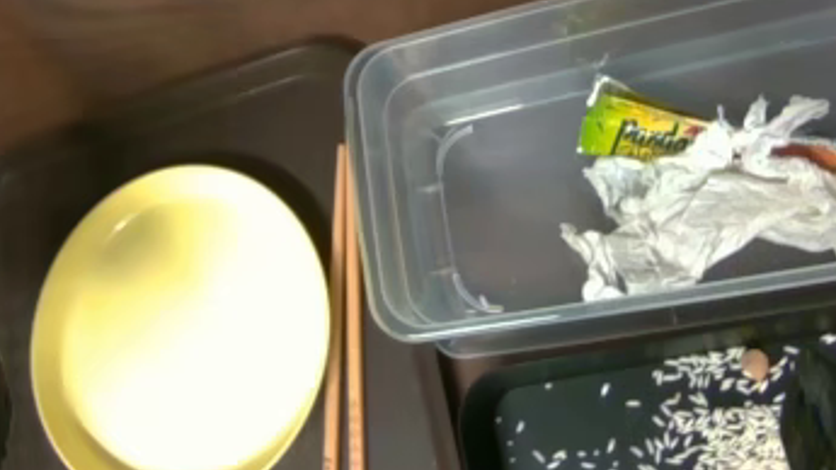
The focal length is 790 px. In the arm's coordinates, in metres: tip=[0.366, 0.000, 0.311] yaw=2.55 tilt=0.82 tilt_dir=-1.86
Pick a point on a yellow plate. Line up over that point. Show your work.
Yellow plate: pixel (180, 323)
Spot straight below the gripper: (587, 407)
Offset right in the image ≈ -0.223 m
Offset up in the image ≈ 0.044 m
Image right, in the arm's axes = (cos(yaw), sin(yaw)) = (cos(2.55), sin(2.55)) = (-0.830, 0.558)
Image up, in the arm's axes = (-sin(yaw), cos(yaw)) = (-0.558, -0.830)
Move = offset right × image right + offset up × image up = -0.223 × (-0.830, 0.558) + 0.044 × (-0.558, -0.830) = (0.161, -0.161) m
New position = tip + move = (0.366, 0.000) + (0.161, -0.161) = (0.527, -0.161) m
Length of the move = √(0.161² + (-0.161)²) = 0.228 m
Lined up before moving (within 0.02 m)? 0.228 ≥ 0.02, so no
